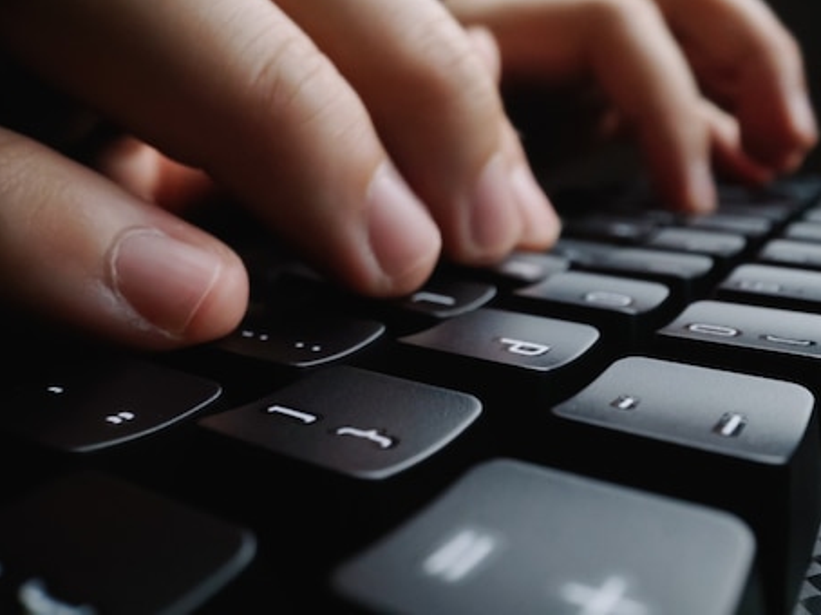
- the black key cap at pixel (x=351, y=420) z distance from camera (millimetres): 58
